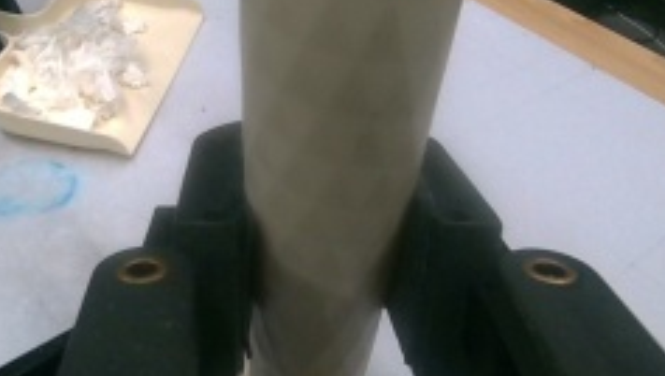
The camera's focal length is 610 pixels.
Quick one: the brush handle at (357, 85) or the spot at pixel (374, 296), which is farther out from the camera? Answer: the spot at pixel (374, 296)
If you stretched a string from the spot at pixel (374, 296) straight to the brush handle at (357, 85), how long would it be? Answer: 3.9 centimetres
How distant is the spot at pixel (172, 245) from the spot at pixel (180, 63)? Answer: 35.8 centimetres
